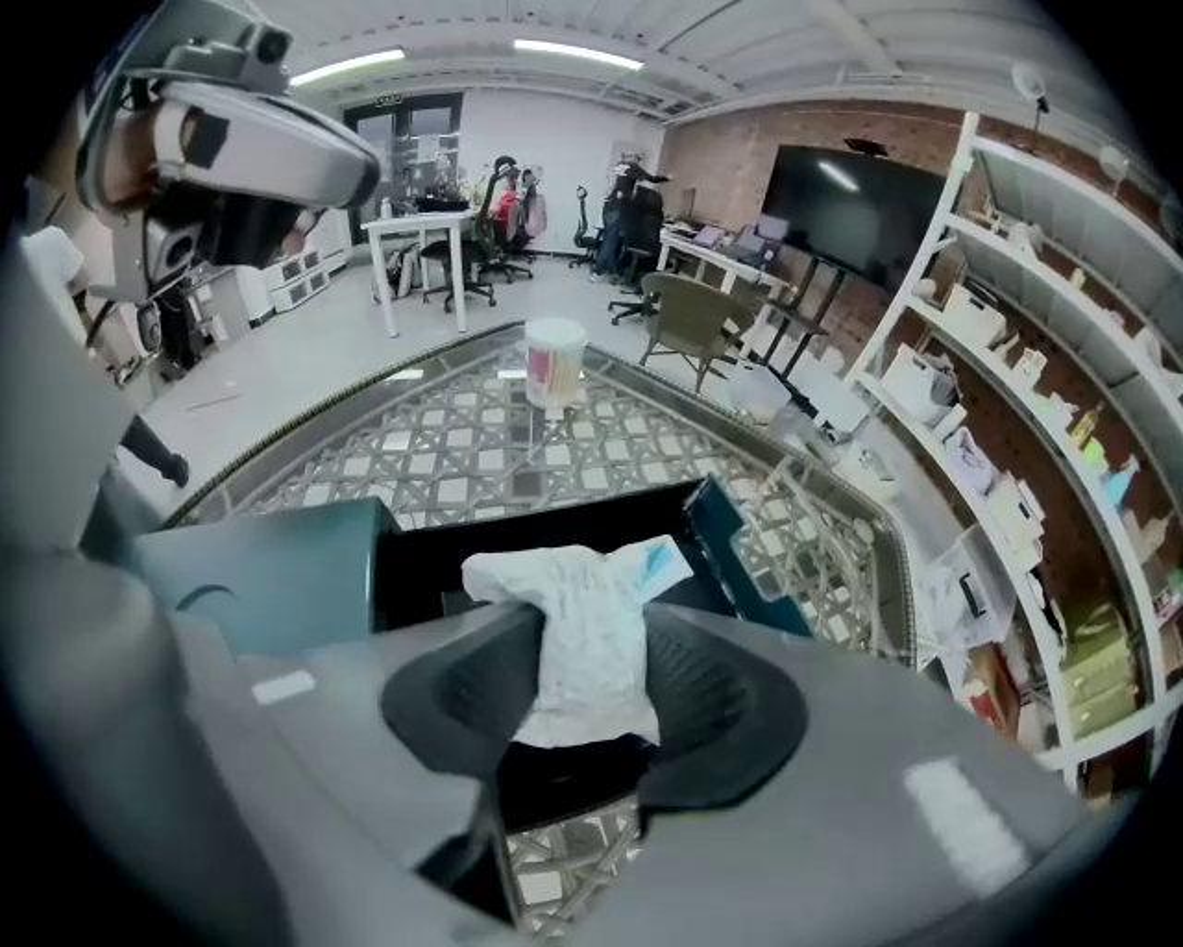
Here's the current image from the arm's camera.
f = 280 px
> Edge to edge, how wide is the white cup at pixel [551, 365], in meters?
Probably around 0.05 meters.
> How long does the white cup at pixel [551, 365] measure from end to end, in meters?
Roughly 0.09 meters at its longest.
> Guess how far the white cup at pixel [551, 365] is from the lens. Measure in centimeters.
Roughly 23 centimeters.
